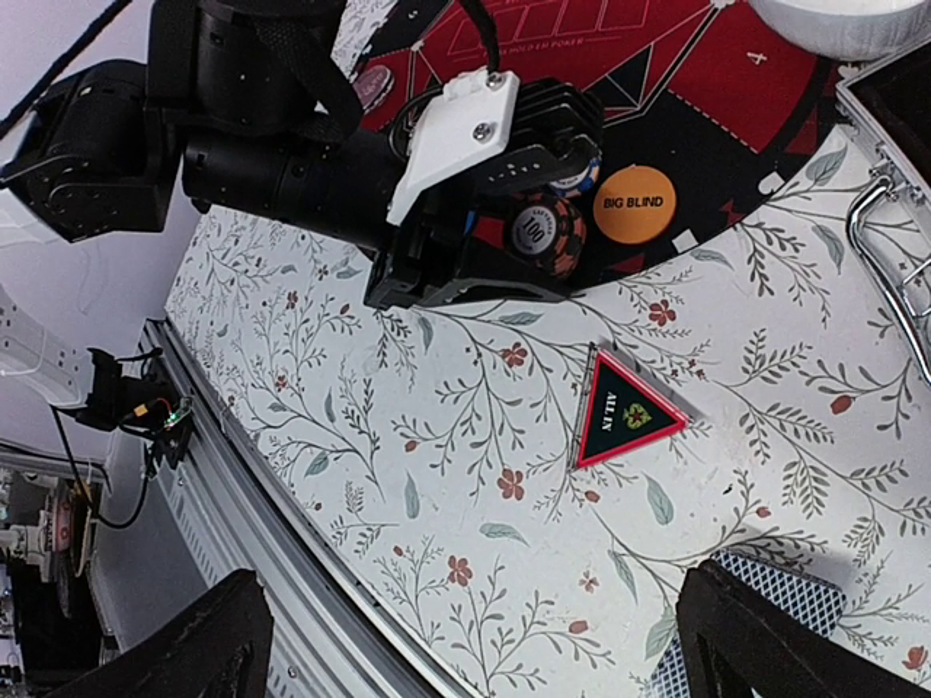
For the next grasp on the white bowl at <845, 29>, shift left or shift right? right
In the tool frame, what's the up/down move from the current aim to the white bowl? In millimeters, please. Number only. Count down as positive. -156
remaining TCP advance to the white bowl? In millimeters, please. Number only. 134
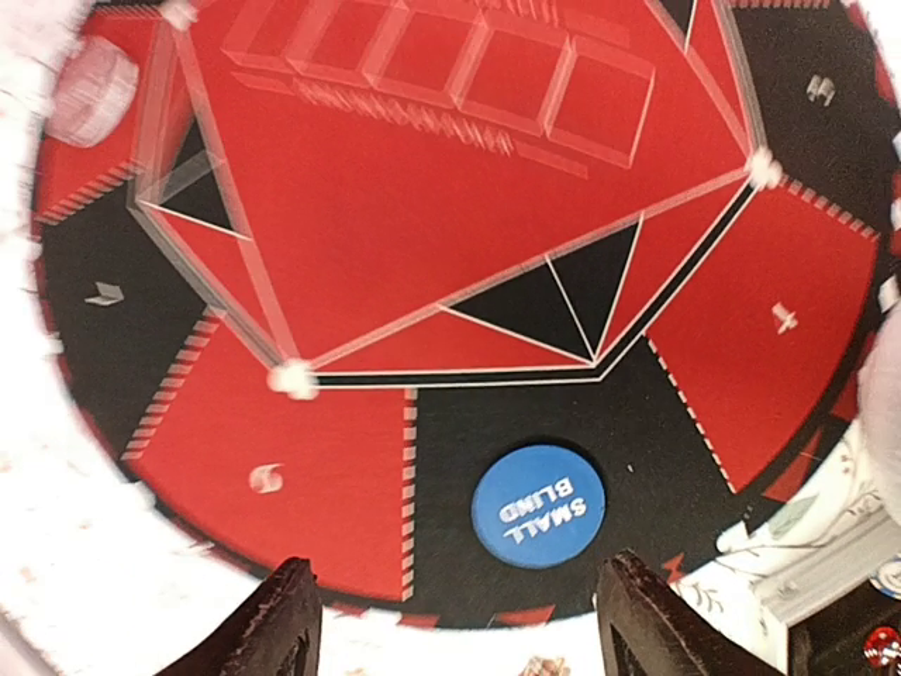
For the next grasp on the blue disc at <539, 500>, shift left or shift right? right
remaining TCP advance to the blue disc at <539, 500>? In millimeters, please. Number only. 65
